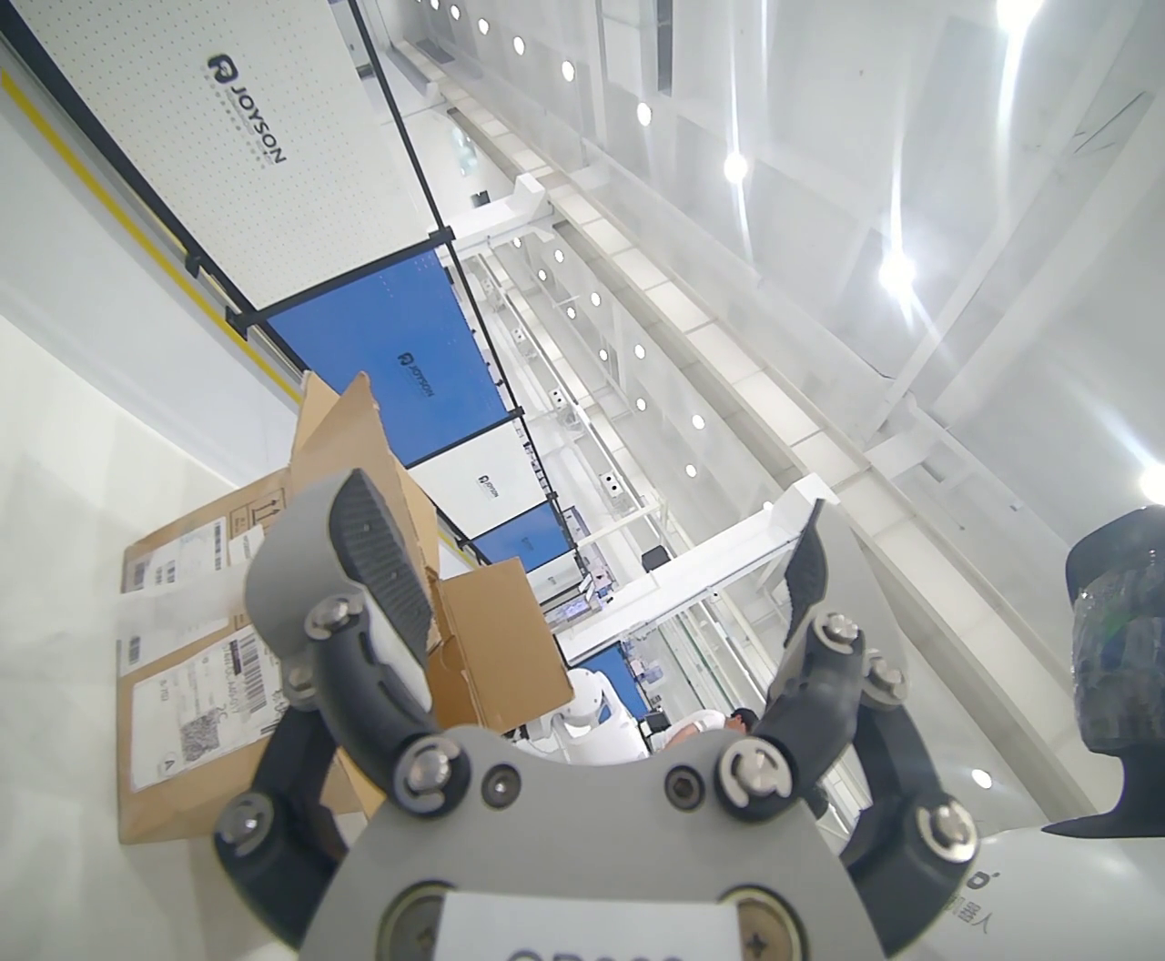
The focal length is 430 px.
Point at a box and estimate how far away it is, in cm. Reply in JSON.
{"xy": [495, 672], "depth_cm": 56.4}
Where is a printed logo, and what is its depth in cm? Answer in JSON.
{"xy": [224, 71], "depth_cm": 144.1}
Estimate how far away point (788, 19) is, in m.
3.402
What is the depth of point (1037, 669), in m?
3.797
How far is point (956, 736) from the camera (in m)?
4.484
